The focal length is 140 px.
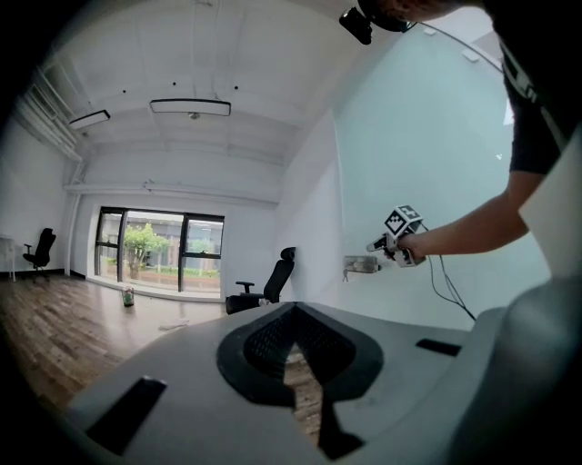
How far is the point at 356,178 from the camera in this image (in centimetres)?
66.2

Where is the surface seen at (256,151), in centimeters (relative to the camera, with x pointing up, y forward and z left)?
(183.0, 281.3, 79.1)

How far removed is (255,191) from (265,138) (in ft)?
3.691

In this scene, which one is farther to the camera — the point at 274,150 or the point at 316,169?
the point at 274,150

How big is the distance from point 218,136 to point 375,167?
10.210 ft

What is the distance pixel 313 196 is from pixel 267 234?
1.688 meters

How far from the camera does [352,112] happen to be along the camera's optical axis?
672 mm

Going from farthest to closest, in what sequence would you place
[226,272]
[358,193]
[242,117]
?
1. [226,272]
2. [242,117]
3. [358,193]

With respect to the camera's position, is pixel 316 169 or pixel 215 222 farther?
pixel 215 222

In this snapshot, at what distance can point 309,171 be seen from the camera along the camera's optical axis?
1.564 m

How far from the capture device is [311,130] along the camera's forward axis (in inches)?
63.97

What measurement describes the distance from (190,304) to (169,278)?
2.909 ft

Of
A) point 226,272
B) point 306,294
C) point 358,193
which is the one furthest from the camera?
point 226,272

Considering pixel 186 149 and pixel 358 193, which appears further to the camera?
pixel 186 149

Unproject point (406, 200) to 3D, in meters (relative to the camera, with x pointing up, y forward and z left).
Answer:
(0.118, 0.420, -0.431)

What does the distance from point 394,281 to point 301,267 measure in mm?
1169

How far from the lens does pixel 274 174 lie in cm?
294.4

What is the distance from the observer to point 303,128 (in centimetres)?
193.3

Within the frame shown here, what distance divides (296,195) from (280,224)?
0.744 meters

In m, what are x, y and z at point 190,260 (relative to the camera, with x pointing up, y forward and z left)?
(-0.621, 2.551, 2.186)

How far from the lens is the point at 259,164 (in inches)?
112.73

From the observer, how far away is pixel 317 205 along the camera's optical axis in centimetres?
132.9

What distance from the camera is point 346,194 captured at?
2.378 ft
